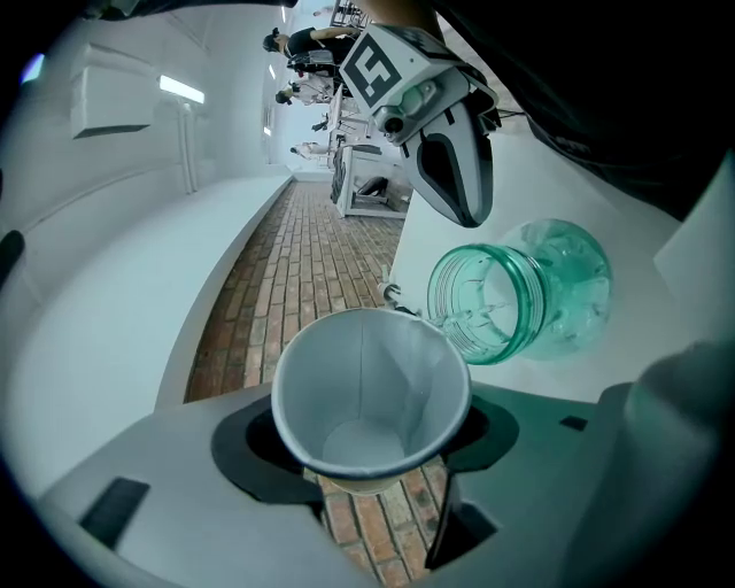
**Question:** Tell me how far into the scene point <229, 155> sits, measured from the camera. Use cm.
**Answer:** 262.8 cm.

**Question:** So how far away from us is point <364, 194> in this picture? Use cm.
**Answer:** 224.7 cm.

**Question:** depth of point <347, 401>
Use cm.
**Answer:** 10.6 cm.

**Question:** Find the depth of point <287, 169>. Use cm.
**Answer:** 324.1 cm.

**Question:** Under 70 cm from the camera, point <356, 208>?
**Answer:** Nope.

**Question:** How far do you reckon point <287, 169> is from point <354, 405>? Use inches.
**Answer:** 179.8 in.

